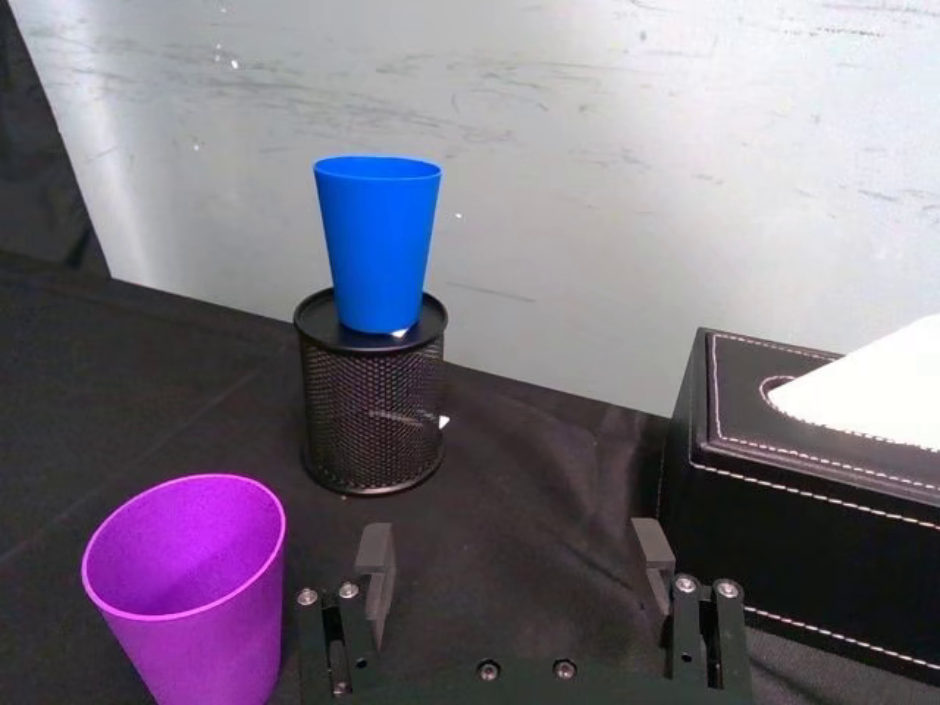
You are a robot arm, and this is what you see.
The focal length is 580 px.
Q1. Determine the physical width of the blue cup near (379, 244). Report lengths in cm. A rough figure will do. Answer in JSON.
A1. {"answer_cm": 5}

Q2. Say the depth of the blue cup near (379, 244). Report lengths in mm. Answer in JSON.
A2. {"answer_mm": 275}

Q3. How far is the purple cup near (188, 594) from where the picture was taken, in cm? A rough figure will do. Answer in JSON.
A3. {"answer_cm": 24}

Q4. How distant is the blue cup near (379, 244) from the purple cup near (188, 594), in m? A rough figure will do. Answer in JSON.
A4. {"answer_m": 0.17}

